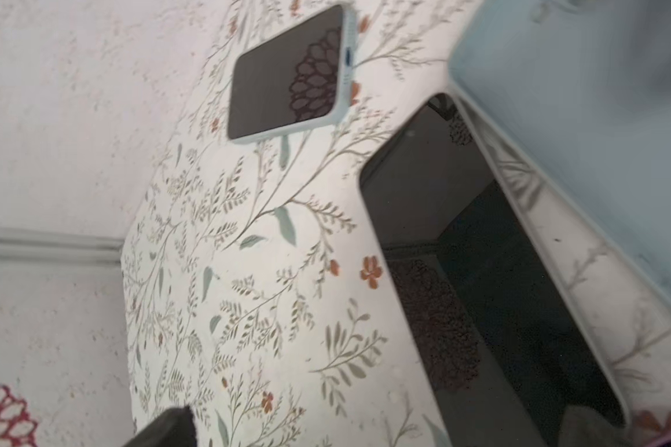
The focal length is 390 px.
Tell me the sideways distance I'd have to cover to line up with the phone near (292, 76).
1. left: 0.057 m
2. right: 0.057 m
1. left: 0.057 m
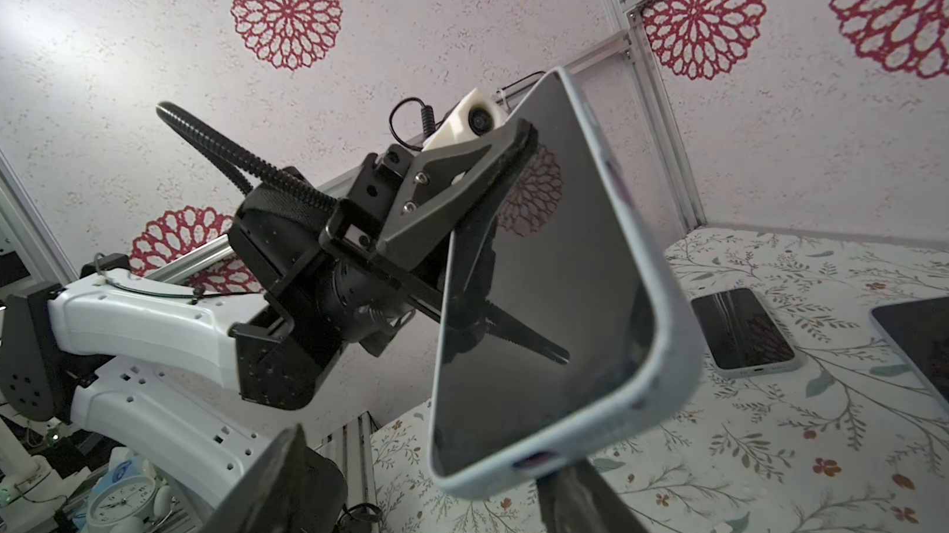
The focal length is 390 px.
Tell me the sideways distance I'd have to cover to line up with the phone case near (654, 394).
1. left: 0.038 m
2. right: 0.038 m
2. right: 0.038 m
